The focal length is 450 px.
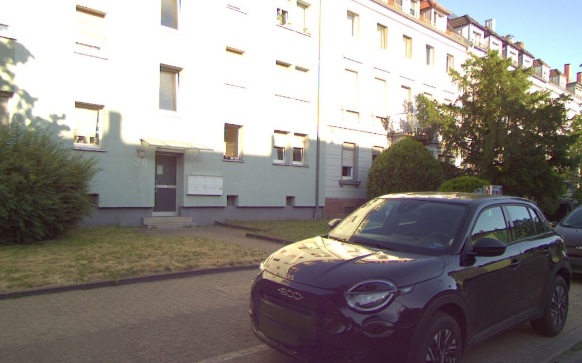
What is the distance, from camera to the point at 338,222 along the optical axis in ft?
16.6

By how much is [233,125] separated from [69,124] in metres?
6.88

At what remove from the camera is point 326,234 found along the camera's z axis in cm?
485

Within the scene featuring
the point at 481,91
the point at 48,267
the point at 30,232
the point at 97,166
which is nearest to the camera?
the point at 48,267

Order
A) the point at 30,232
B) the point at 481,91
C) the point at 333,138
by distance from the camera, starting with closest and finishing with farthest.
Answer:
1. the point at 30,232
2. the point at 333,138
3. the point at 481,91

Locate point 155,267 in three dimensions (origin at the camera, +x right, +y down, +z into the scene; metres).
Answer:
(-2.25, 1.38, 7.33)

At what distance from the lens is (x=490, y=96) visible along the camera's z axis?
21.5m

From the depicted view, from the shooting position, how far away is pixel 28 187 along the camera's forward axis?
938 cm

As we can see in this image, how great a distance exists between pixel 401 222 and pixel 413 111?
839 inches

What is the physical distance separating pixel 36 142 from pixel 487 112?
65.9 ft

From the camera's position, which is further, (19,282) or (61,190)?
(61,190)

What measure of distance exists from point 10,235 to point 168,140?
6.70 m

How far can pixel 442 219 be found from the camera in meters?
6.21

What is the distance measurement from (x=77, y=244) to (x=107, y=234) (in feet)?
5.63

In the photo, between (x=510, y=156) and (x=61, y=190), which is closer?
(x=61, y=190)

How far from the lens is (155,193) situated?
15171 millimetres

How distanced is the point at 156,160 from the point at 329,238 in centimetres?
1203

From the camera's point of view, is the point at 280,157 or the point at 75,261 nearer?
the point at 75,261

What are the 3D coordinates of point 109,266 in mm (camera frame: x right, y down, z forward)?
(-2977, 1343, 7148)

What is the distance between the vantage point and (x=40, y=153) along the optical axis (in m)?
9.88

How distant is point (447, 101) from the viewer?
23807 millimetres

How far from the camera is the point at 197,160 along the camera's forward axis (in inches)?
629

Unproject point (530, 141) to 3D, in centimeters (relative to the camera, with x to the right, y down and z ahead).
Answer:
(1186, -187, 2348)
